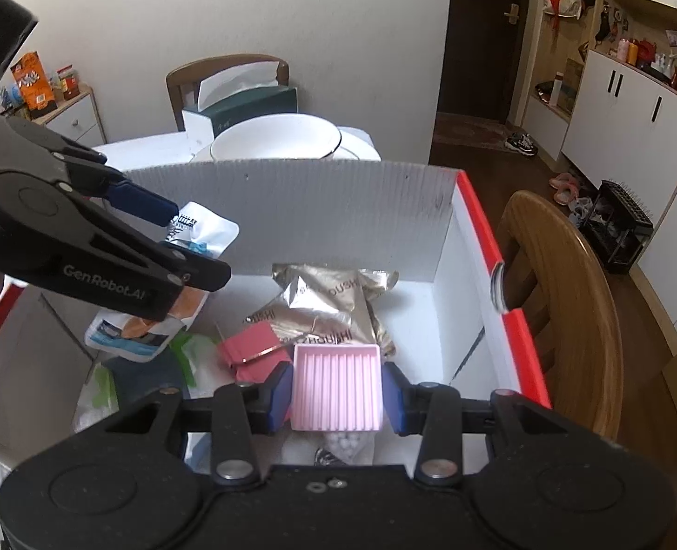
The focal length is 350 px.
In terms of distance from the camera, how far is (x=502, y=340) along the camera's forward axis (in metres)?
0.135

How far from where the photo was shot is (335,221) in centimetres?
24.5

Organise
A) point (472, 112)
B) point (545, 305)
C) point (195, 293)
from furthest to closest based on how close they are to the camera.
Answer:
point (472, 112) > point (545, 305) > point (195, 293)

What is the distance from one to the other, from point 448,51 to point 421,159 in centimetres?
166.8

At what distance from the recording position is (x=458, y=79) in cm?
234.6

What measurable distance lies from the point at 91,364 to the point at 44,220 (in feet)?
0.623

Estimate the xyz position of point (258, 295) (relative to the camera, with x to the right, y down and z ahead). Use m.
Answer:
(-0.064, 0.016, 0.273)

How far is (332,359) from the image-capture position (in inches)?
6.13

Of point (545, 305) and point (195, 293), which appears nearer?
point (195, 293)

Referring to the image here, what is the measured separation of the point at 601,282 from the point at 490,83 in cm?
282.5

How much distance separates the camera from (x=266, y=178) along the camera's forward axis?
0.732 feet

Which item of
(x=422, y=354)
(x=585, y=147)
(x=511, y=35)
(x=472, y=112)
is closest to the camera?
(x=422, y=354)

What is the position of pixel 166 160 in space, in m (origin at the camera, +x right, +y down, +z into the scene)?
(-0.257, -0.173, 0.454)

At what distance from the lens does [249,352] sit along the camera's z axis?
0.169m

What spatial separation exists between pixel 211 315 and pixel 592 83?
7.719 feet

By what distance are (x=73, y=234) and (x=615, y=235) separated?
203.4 cm

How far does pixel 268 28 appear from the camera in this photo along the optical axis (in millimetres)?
891

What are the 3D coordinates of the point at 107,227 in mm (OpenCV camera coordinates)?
(-93, -20, 117)

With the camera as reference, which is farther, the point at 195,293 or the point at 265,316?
the point at 265,316

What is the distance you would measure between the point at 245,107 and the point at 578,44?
99.89 inches

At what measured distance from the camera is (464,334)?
19.0 centimetres

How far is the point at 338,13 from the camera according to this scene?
0.864 metres

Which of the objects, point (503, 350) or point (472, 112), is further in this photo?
point (472, 112)
